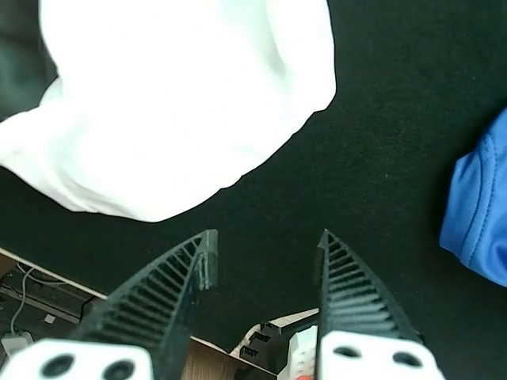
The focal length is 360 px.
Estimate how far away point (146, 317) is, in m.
0.088
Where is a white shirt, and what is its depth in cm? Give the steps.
Position in the image: (175, 104)
Opposite edges: (29, 111), (317, 111)
Size in pixels = 317 - 29 = 288 px
Physical size ≈ 15.7 cm
Distance = focal length × physical size / size in pixels = 360 × 15.7 / 288 = 19.6 cm
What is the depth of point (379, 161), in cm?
22.9
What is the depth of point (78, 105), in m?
0.190
